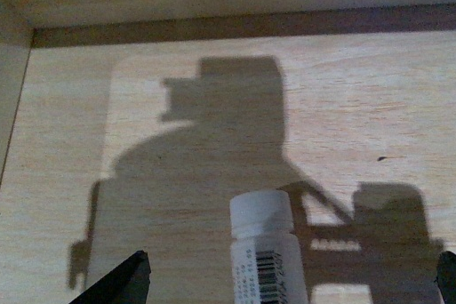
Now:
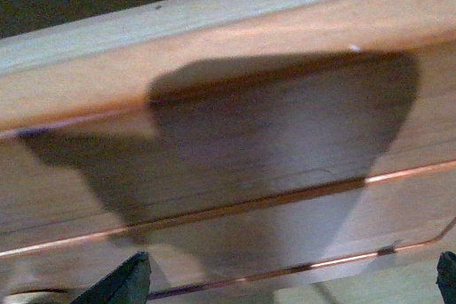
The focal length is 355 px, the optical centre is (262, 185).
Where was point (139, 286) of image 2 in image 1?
on the gripper
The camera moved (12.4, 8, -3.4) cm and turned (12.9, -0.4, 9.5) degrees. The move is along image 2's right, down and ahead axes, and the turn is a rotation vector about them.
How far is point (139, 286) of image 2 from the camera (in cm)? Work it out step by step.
Match in image 1: it moves with the camera, so can't triangulate
Estimated depth ≈ 9.3 cm
